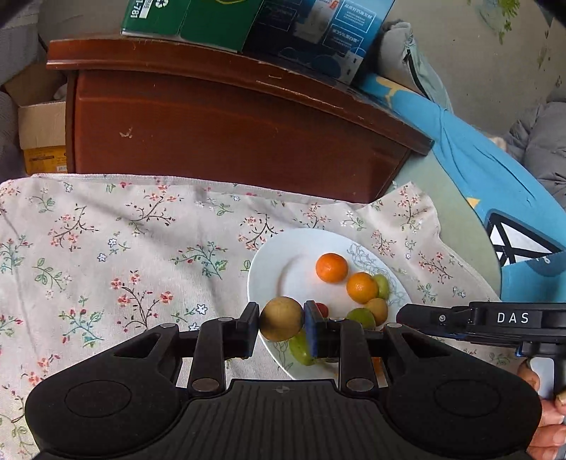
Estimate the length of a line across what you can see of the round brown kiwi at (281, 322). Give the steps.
Physical size ≈ 2.7 cm
Opposite edges: (281, 296), (281, 341)
Apparent size = 341 - 296 = 45 px
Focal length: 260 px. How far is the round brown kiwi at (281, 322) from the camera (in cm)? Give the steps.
Depth = focal length · physical size / apparent size = 260 · 2.7 / 45 = 15.6 cm
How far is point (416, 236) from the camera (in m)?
0.359
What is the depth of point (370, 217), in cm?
41.0
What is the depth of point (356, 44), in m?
0.370
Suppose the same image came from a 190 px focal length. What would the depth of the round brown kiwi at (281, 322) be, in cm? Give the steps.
Depth = focal length · physical size / apparent size = 190 · 2.7 / 45 = 11.4 cm
